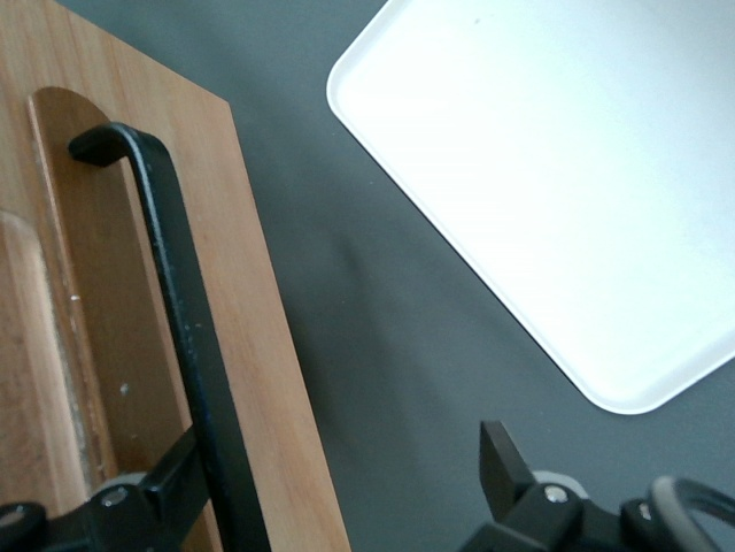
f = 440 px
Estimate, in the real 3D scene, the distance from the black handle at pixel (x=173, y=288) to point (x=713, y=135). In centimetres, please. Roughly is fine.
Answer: 36
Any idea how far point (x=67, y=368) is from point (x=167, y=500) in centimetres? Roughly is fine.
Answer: 6
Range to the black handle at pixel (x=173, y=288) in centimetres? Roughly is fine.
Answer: 13
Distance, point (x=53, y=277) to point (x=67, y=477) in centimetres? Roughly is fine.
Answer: 6
